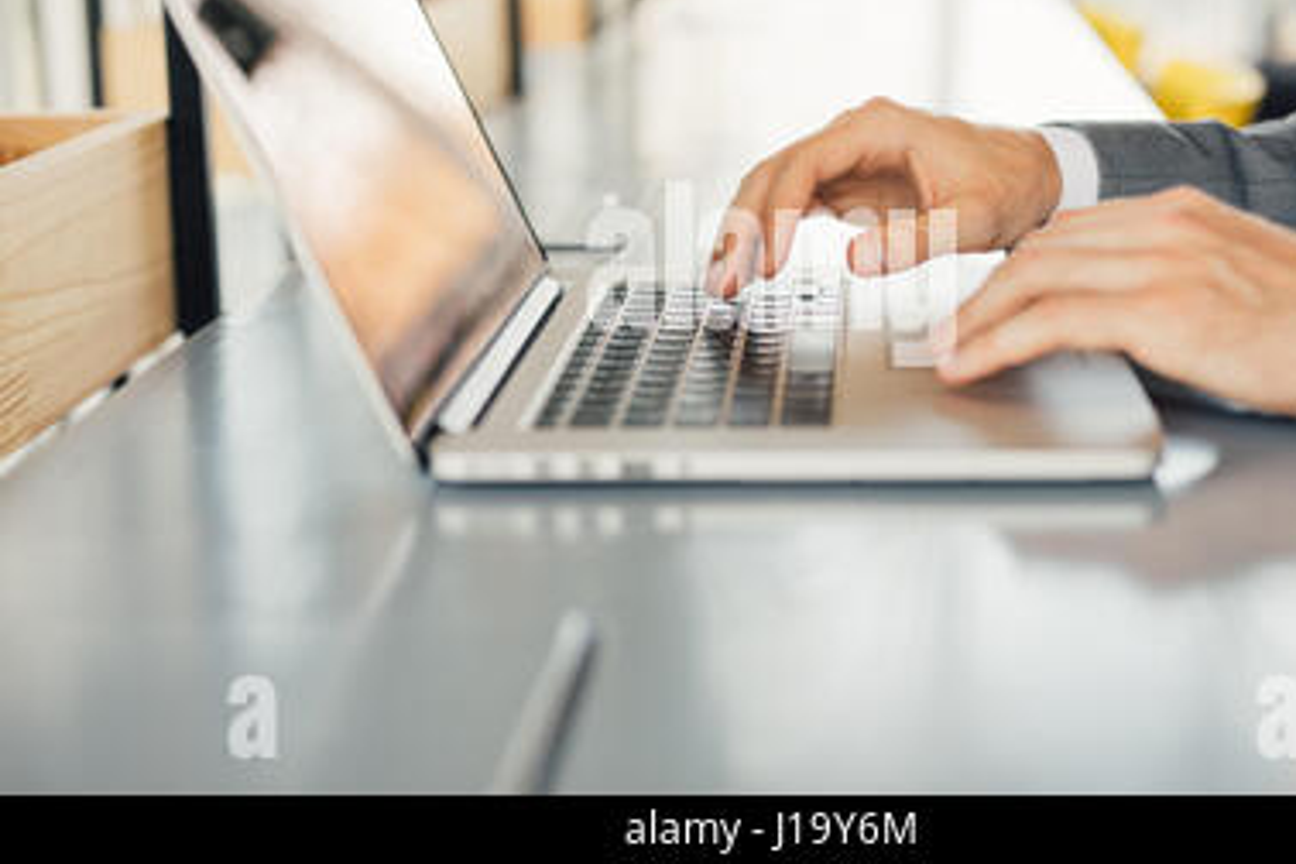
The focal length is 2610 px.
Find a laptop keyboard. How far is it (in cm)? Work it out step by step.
Location: (701, 358)
Edges: (553, 385), (838, 341)
Size in the image = √((838 − 553)² + (385 − 341)²) = 288 px
True size ≈ 10.6 cm
Distance = focal length × true size ÷ size in the image = 2610 × 10.6 ÷ 288 = 96.1 cm
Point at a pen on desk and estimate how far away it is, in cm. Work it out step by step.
Location: (546, 711)
Edges: (512, 793), (588, 615)
Size in the image = √((588 − 512)² + (793 − 615)²) = 194 px
True size ≈ 5.3 cm
Distance = focal length × true size ÷ size in the image = 2610 × 5.3 ÷ 194 = 71.3 cm
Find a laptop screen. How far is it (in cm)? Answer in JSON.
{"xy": [330, 77], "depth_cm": 91.6}
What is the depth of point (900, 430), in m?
0.877
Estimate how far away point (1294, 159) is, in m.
1.233
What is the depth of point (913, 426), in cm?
88.1
